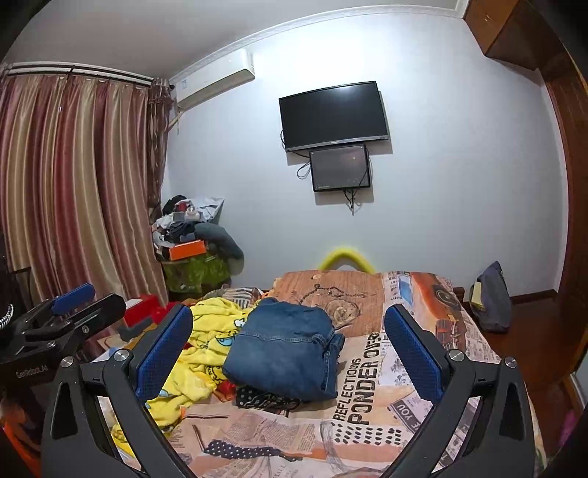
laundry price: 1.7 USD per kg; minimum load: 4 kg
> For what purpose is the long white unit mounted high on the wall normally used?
Cooling the room
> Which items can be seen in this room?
The room contains a bed, striped curtains, a wall-mounted screen, an air conditioner, folded denim and a pile of clothes.
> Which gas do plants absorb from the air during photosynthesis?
Carbon dioxide
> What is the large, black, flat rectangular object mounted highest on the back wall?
It is a flat-screen television.
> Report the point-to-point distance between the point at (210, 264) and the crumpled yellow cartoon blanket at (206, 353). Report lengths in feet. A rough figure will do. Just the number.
4
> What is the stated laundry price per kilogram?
1.7 USD per kg
